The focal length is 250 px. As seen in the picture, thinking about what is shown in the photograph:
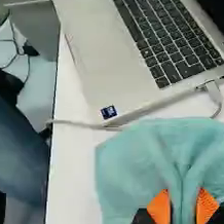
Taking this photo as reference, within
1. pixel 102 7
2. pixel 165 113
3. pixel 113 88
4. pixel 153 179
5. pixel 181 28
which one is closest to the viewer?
pixel 153 179

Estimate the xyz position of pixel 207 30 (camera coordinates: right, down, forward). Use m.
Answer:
(0.144, -0.125, 0.376)

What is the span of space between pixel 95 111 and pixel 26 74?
142.7cm

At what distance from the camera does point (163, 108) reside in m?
0.329

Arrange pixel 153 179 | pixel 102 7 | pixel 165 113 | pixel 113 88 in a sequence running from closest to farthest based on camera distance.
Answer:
1. pixel 153 179
2. pixel 165 113
3. pixel 113 88
4. pixel 102 7

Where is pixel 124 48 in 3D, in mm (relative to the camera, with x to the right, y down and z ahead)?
(22, -92, 396)

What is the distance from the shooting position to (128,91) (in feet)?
1.142

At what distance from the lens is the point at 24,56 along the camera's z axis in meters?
1.781

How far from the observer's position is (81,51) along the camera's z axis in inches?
16.29

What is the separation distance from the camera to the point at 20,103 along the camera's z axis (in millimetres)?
1556

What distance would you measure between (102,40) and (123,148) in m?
0.246

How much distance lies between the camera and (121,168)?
208mm

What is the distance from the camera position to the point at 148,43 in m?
0.391

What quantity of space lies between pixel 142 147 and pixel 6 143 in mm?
442

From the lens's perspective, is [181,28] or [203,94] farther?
[181,28]

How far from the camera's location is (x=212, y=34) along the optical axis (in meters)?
0.368

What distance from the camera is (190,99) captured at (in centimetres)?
32.6

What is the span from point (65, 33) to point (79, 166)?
233mm

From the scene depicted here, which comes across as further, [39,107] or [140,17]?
[39,107]

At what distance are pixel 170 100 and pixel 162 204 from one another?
0.639 feet

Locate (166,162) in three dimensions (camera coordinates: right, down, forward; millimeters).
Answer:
(42, 39, 188)

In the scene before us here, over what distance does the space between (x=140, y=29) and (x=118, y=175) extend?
0.277 meters

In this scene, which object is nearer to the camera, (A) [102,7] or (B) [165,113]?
(B) [165,113]
